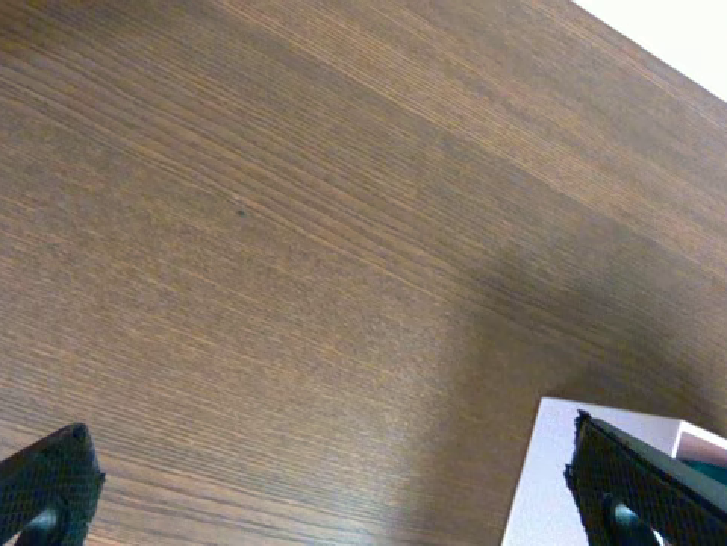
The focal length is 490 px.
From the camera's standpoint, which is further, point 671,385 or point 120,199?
point 671,385

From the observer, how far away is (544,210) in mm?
346

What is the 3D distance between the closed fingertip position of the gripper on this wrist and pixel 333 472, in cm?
19.2

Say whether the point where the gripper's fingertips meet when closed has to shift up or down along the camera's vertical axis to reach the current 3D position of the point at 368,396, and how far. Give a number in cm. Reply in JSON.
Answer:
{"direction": "down", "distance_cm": 3.7}

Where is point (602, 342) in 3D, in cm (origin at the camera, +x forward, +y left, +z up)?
(34.7, -16.4, -4.8)

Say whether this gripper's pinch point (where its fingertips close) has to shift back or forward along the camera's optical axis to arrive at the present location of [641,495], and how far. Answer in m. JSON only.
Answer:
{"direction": "back", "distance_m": 0.018}

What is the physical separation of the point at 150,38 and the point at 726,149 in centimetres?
44.7

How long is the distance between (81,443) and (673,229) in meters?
0.419

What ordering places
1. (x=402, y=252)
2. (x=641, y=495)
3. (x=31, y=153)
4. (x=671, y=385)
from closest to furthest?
(x=641, y=495) < (x=31, y=153) < (x=402, y=252) < (x=671, y=385)

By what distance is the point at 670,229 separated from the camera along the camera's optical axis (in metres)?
0.384

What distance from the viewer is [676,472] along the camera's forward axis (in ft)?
0.241

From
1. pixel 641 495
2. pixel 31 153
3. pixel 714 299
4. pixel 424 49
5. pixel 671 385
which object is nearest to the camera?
pixel 641 495

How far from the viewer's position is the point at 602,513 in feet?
0.286

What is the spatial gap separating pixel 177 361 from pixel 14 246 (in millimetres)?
98

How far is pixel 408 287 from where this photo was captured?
0.302 m

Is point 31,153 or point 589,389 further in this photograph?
point 589,389

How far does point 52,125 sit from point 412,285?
21.7cm

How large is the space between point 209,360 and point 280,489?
7.9 centimetres

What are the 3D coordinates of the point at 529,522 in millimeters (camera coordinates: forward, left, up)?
(282, -94, -142)

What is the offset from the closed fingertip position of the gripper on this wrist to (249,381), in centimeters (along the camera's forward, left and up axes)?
(16.7, 5.6, -2.4)

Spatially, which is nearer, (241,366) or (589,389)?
(241,366)

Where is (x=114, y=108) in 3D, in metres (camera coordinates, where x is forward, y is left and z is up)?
(0.257, 0.135, 0.089)

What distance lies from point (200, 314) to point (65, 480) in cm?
18.0

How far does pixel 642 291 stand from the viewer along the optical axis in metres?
0.366

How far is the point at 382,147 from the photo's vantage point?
310mm

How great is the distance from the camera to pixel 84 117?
0.826ft

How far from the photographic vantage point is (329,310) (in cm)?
28.3
